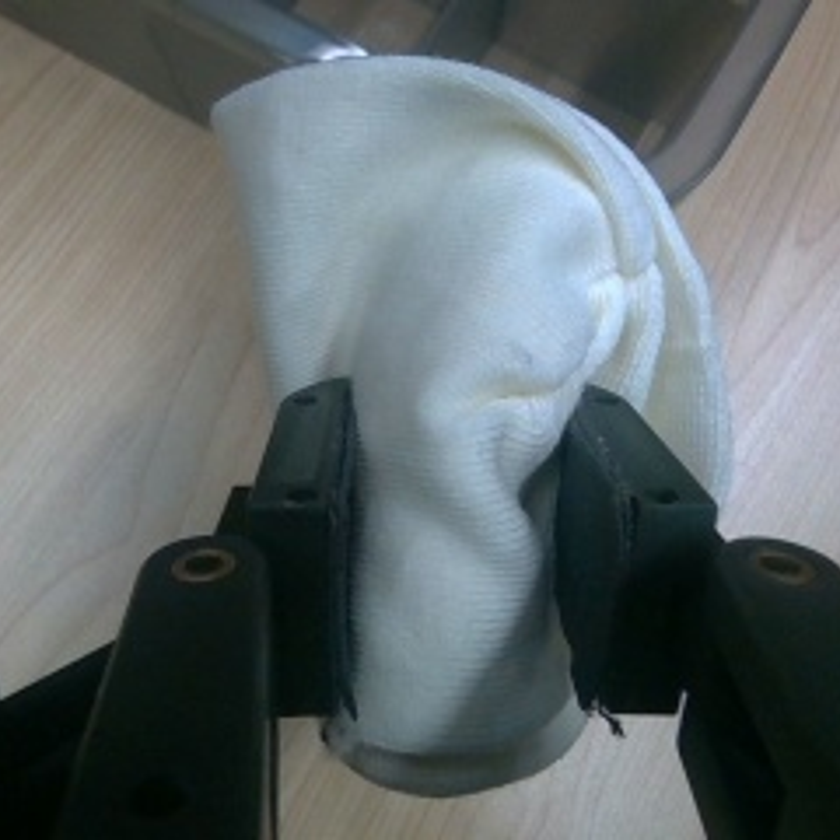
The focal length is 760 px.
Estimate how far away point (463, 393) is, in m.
0.088
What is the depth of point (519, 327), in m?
0.088
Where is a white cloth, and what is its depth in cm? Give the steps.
Position in the image: (477, 274)
Edge pixels: (434, 60), (562, 752)
Apparent span = √((562 - 434)² + (752 - 60)²) = 704 px
True span ≈ 9.0 cm
Depth = focal length · true span / apparent span = 760 · 9.0 / 704 = 9.7 cm
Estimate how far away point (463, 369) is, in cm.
8.8
